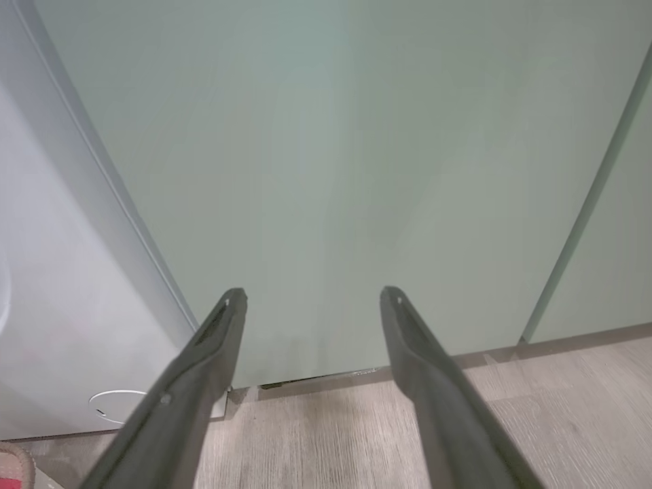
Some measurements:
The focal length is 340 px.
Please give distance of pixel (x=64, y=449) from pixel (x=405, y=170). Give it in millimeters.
677 millimeters
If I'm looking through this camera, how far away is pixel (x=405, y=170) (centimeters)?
29.3 centimeters
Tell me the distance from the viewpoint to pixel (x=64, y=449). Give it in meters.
0.494 meters
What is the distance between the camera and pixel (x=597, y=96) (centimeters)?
27.8 centimeters
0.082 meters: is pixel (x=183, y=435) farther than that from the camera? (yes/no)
No
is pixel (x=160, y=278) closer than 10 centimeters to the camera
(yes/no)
No
